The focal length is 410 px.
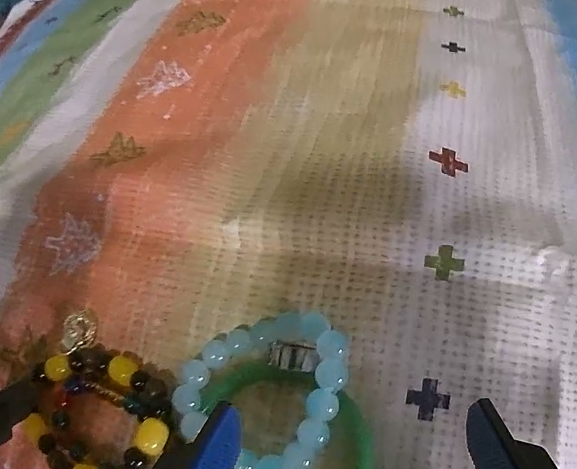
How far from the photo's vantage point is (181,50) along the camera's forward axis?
278 mm

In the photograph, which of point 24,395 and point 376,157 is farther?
point 376,157

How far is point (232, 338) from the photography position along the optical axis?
158mm

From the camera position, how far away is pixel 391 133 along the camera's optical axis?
0.658 ft

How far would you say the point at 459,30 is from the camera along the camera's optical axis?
25.0 cm

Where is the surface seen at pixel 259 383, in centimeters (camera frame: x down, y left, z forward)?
(5.7, 1.2, 15.1)

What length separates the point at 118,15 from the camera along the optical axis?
1.129 ft

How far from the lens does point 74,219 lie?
0.691 feet

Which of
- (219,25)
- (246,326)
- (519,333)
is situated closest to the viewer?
(519,333)

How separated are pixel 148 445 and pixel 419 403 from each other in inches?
4.10

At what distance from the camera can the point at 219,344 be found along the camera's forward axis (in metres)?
0.158

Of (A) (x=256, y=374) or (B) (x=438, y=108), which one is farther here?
(B) (x=438, y=108)

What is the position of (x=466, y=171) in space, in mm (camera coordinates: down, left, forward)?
(-32, -83, 181)

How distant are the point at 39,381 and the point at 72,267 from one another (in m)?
0.061

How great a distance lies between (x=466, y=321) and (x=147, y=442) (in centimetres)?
13.2

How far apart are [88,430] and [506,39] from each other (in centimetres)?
34.3

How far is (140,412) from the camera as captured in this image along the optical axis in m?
0.152

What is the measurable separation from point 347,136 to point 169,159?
96 mm

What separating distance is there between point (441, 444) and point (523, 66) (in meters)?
0.237

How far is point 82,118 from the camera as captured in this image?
262 millimetres

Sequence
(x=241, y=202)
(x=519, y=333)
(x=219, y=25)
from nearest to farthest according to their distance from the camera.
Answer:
1. (x=519, y=333)
2. (x=241, y=202)
3. (x=219, y=25)

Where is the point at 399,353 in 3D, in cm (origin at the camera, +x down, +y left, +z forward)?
(4.4, -4.1, 14.5)
